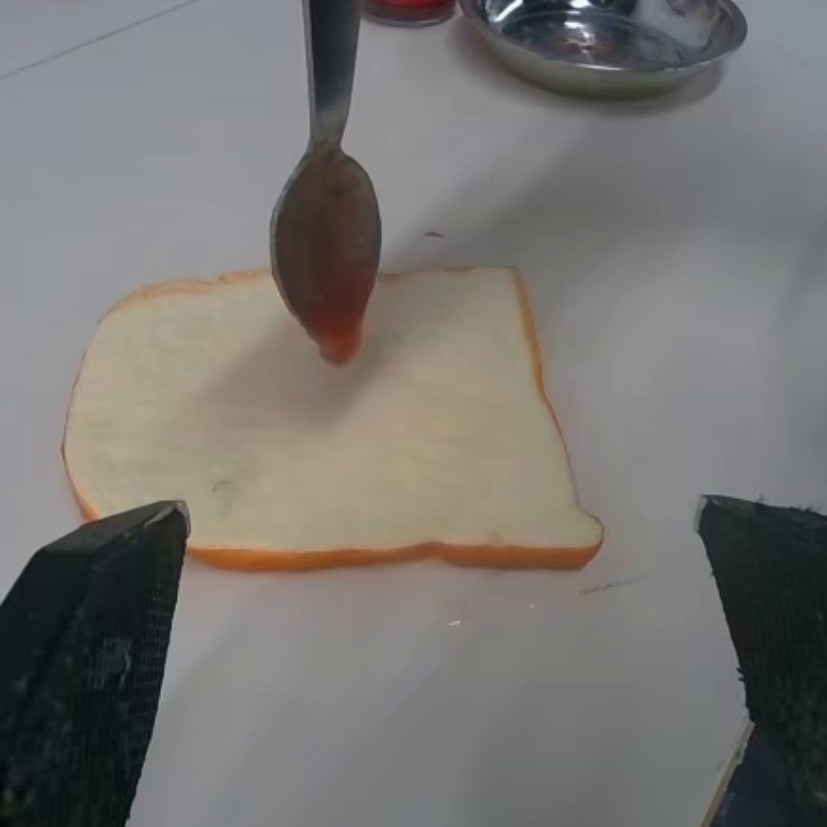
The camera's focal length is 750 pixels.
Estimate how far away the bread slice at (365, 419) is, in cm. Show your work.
Real size ≈ 13.4 cm
Edge pixels: (67, 419), (554, 419)
Size in the image = 554 − 67 = 487 px
Depth = focal length × real size / size in the image = 750 × 13.4 / 487 = 20.6 cm
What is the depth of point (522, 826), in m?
0.153
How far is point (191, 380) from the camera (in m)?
0.212
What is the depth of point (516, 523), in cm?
18.9
